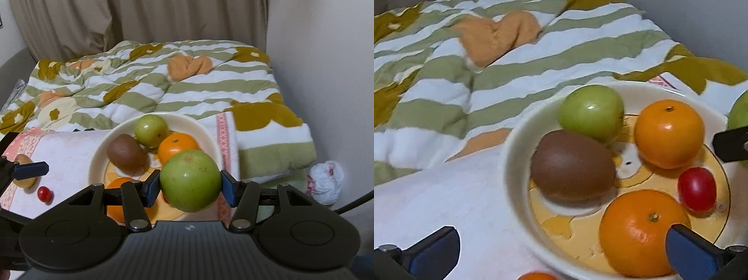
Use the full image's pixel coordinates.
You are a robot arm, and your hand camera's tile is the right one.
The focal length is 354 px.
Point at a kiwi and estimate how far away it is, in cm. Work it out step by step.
Pixel: (571, 167)
Endpoints: (531, 158), (616, 183)
Size in pixels = √((616 − 531)² + (183 − 158)²) = 89 px
Actual size ≈ 6.5 cm
Distance from the camera = focal length × actual size ÷ size in pixels = 354 × 6.5 ÷ 89 = 25.9 cm
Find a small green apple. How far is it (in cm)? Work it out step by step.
Pixel: (592, 112)
Endpoints: (564, 99), (623, 121)
Size in pixels = √((623 − 564)² + (121 − 99)²) = 63 px
Actual size ≈ 5.2 cm
Distance from the camera = focal length × actual size ÷ size in pixels = 354 × 5.2 ÷ 63 = 29.2 cm
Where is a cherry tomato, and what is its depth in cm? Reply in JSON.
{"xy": [698, 189], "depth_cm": 24.2}
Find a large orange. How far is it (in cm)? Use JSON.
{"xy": [641, 233], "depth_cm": 19.8}
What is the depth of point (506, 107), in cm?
65.8
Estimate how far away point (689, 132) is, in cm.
25.9
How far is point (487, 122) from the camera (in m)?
0.63
